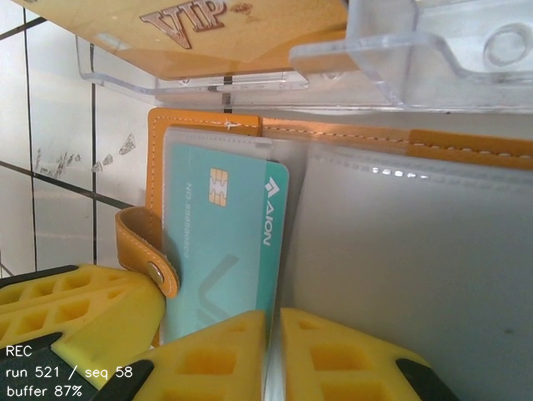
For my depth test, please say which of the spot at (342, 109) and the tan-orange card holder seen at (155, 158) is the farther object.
tan-orange card holder seen at (155, 158)
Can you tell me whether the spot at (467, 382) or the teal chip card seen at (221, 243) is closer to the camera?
spot at (467, 382)
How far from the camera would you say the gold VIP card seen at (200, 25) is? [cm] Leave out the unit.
7.7
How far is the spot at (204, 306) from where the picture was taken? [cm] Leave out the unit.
11.2
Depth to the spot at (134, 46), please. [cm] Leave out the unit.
9.8
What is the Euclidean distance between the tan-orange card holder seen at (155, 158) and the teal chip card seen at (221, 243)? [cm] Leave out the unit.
5.0
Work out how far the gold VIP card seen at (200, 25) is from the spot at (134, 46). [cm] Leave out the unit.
3.3
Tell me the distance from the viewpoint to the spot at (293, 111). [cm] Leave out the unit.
9.3
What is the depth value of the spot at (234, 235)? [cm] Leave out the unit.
9.9
